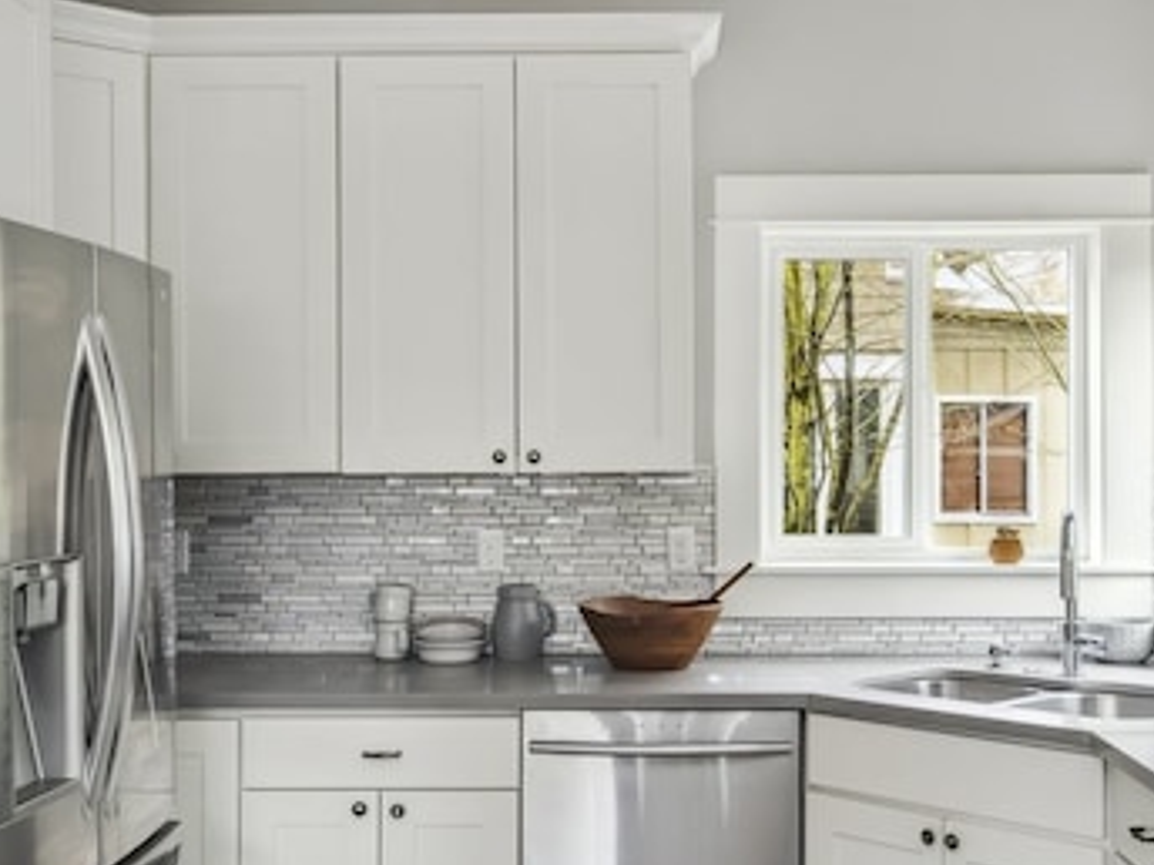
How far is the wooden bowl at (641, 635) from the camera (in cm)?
330.9
